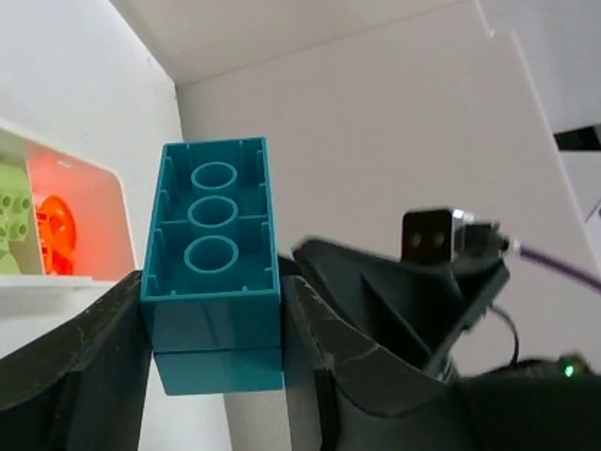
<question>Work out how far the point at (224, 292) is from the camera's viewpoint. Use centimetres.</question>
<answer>Its depth is about 13.6 cm.</answer>
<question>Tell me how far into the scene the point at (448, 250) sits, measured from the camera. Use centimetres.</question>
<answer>Its depth is about 36.1 cm.</answer>
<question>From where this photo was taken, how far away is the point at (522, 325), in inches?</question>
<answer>31.6 in or so.</answer>
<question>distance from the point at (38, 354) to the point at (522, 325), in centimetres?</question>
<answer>Best guess: 80.4 cm.</answer>
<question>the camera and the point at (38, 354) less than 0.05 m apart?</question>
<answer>nope</answer>
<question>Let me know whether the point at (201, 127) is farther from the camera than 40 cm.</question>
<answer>yep</answer>
